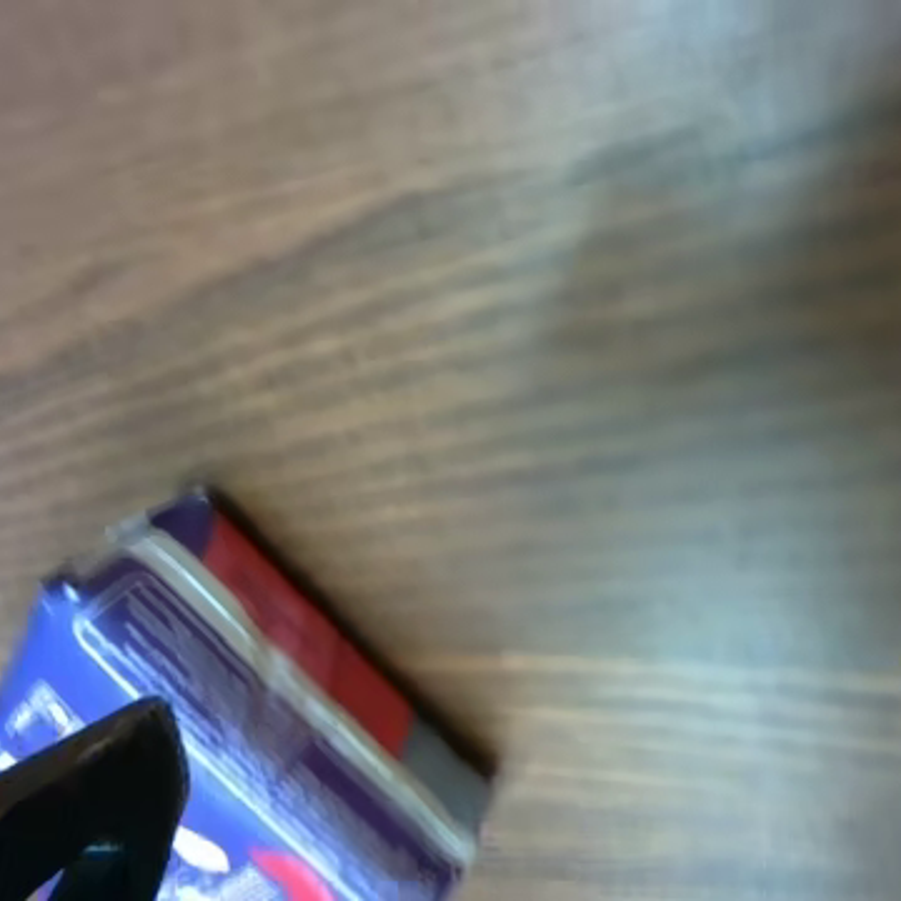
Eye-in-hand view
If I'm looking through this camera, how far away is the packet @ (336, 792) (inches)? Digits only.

7.5

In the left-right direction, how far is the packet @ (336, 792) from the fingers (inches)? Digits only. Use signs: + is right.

-2.2

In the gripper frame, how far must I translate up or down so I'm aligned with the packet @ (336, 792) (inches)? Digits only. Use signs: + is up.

-3.3

